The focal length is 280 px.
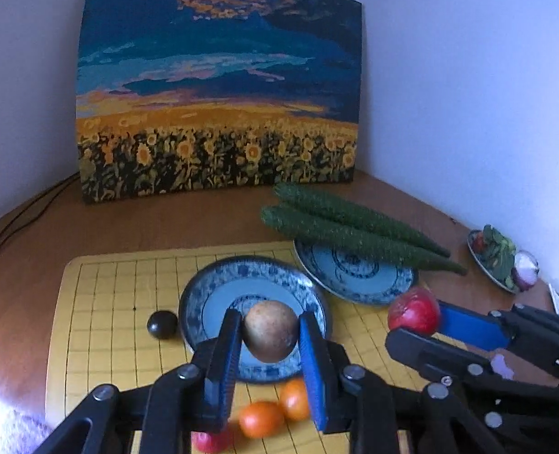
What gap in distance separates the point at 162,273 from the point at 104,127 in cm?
23.3

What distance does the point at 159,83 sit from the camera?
0.337 m

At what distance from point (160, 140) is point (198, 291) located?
0.778 feet

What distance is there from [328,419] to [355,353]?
0.217 m

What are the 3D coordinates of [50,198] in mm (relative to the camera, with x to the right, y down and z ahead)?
(-366, -54, 336)

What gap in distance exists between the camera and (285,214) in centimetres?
32.2

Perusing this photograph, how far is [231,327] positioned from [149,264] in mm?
228

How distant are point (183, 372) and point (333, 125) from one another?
0.493 m

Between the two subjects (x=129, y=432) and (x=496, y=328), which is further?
(x=496, y=328)

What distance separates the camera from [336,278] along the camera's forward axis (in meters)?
0.322

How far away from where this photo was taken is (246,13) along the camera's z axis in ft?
1.138

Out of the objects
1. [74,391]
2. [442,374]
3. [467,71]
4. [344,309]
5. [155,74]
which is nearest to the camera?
[442,374]

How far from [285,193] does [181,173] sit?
164 mm

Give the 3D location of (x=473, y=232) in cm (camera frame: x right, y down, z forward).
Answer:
(40.8, 0.4, 48.4)

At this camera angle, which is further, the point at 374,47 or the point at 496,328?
the point at 374,47

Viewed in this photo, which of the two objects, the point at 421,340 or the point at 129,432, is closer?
the point at 129,432

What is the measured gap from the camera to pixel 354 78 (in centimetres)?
46.8

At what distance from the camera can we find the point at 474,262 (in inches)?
17.06

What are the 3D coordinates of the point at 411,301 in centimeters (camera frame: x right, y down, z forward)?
(6.5, 3.5, 12.2)

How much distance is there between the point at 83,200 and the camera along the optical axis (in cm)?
34.3

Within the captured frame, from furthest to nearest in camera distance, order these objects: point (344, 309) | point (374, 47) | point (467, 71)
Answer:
point (374, 47) → point (467, 71) → point (344, 309)

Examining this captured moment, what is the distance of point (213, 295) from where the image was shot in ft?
0.888

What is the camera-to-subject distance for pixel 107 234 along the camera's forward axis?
31.5cm
